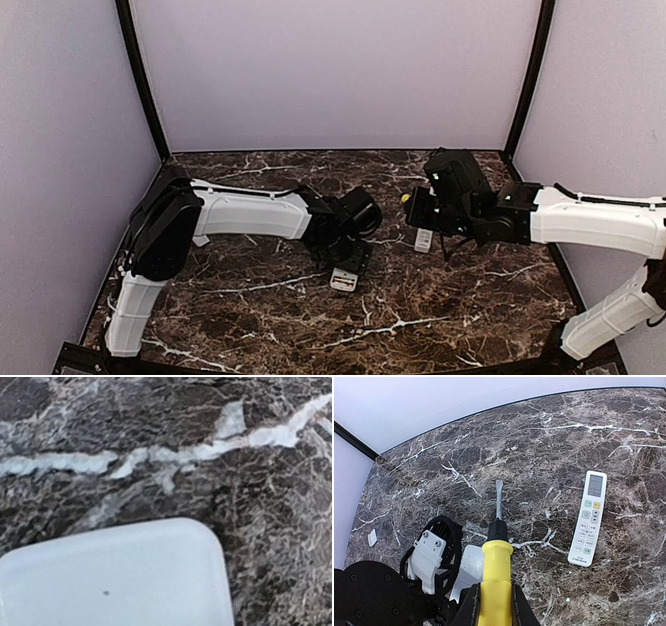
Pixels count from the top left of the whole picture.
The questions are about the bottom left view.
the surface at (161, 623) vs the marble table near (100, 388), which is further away the marble table near (100, 388)
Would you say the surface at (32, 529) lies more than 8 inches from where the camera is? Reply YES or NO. NO
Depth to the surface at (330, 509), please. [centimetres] 10.8 centimetres
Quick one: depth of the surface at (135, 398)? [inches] 4.0 inches
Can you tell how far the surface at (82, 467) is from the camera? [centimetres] 9.8 centimetres
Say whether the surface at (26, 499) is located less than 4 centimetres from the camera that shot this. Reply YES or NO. NO
